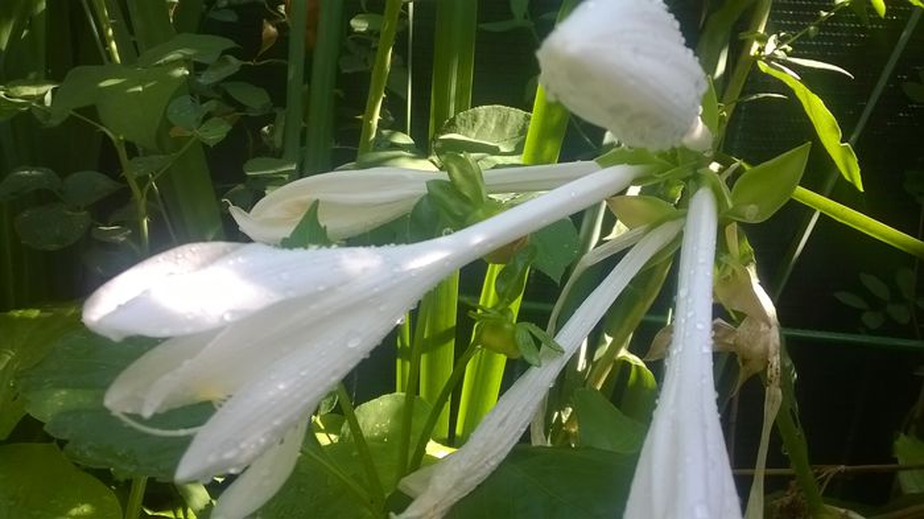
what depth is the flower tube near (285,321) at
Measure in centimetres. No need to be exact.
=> I'd say 24 centimeters.
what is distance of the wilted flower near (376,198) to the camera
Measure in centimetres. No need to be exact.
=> Its depth is about 31 centimeters.
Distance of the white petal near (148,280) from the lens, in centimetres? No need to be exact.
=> Estimated at 25 centimeters.
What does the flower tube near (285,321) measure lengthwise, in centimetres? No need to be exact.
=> I'd guess 10 centimeters.
